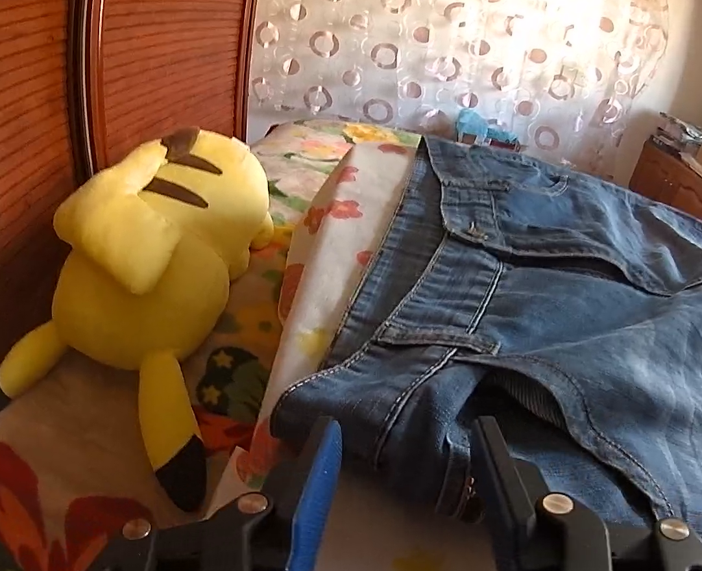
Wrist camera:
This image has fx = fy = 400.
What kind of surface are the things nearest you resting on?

They are resting on what looks like a bed with floral covers.

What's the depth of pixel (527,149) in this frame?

207.2 cm

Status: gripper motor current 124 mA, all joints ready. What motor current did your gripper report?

My gripper motor current was reported as 124 mA.

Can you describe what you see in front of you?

A pair of blue jeans is spread out in front of my gripper, with a yellow plush toy lying to the left beside a reddish-brown wooden panel. Bright light comes through a patterned curtain in the background. There is also a wooden piece of furniture with some things on top at the far right.

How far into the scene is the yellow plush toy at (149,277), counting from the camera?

37.7 cm

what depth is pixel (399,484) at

12.6 cm

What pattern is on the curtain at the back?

It has a pattern of rings and dots.

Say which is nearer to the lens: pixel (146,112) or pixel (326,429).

Pixel (326,429)

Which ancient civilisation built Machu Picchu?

The Inca

